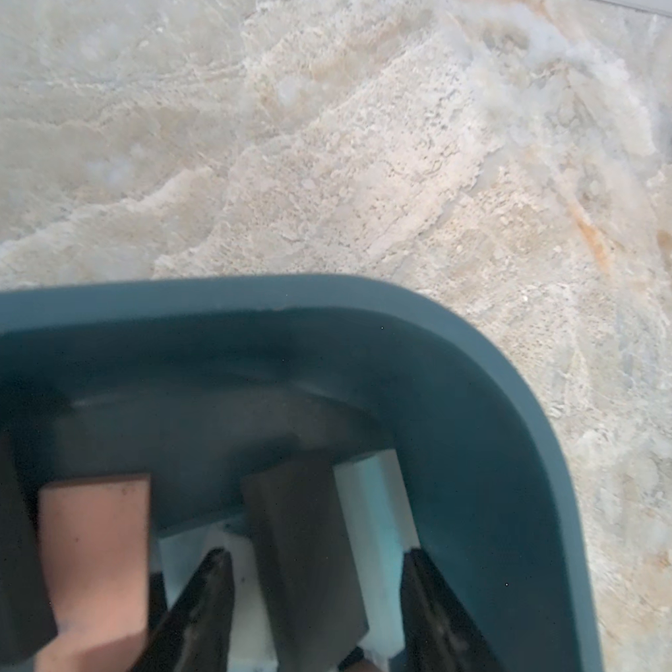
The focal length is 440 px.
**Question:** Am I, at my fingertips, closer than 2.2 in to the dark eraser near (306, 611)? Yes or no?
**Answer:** Yes

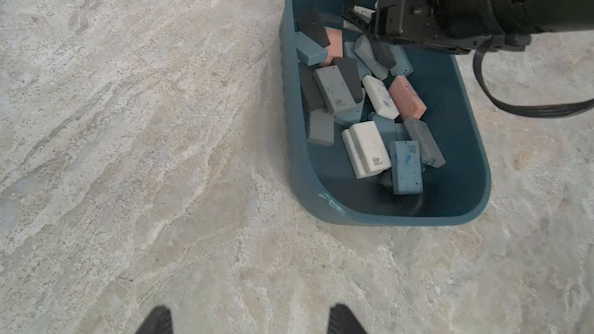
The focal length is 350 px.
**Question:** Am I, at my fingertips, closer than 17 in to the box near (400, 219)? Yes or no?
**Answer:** Yes

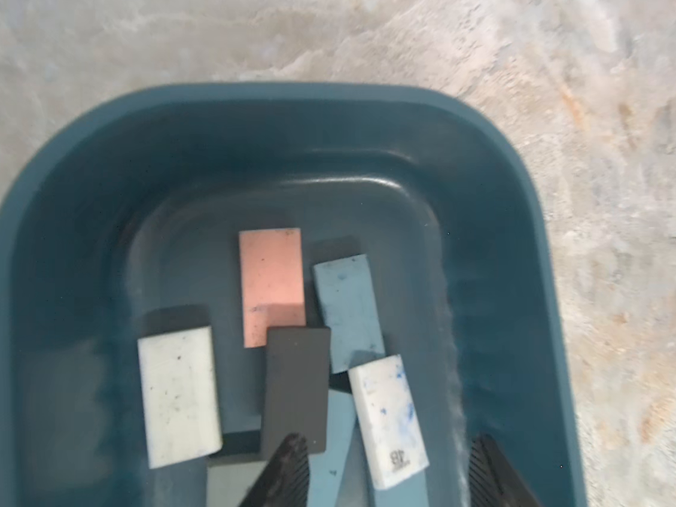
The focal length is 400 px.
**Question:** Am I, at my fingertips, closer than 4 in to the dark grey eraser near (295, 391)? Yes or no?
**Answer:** Yes

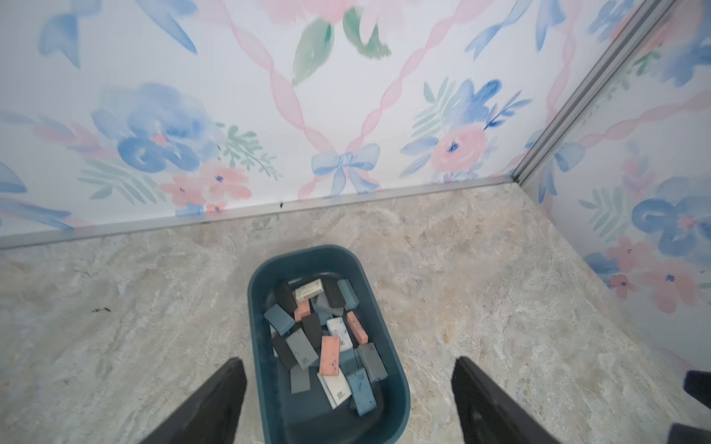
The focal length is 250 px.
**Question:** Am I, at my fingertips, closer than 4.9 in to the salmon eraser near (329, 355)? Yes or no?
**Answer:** No

